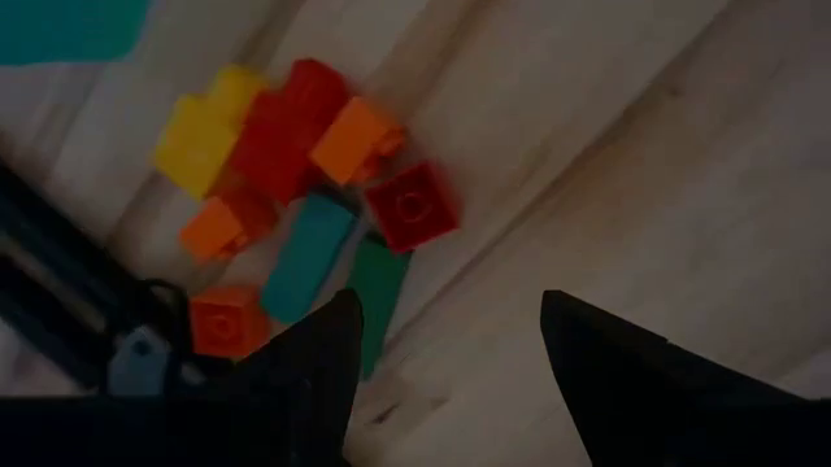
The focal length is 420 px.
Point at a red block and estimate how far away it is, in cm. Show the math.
Location: (410, 203)
Edges: (379, 224), (448, 190)
Span in pixels = √((448 − 379)² + (224 − 190)²) = 77 px
Real span ≈ 3.3 cm
Distance = focal length × real span / span in pixels = 420 × 3.3 / 77 = 18.0 cm
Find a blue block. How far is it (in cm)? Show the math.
Location: (325, 222)
Edges: (282, 248), (329, 272)
Span in pixels = √((329 − 282)² + (272 − 248)²) = 53 px
Real span ≈ 2.6 cm
Distance = focal length × real span / span in pixels = 420 × 2.6 / 53 = 20.6 cm
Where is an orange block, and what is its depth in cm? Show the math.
Location: (361, 138)
Edges: (328, 175), (385, 113)
Span in pixels = √((385 − 328)² + (175 − 113)²) = 84 px
Real span ≈ 3.5 cm
Distance = focal length × real span / span in pixels = 420 × 3.5 / 84 = 17.5 cm
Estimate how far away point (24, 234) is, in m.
0.24
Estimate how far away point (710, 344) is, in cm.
19.3
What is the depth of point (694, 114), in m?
0.17
